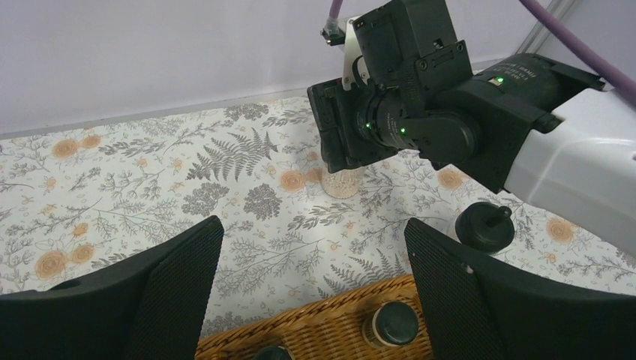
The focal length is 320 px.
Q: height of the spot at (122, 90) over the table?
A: 4.9cm
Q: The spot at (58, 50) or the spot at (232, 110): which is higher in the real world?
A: The spot at (58, 50)
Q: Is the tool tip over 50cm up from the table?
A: No
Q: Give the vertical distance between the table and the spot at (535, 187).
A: 30.6cm
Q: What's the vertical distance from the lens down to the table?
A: 45.8cm
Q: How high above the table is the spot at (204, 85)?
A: 3.4cm
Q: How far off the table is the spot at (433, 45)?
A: 31.3cm
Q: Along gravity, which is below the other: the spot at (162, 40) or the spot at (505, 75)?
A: The spot at (162, 40)
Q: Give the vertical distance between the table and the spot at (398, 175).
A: 0.0cm
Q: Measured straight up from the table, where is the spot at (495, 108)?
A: 32.8cm
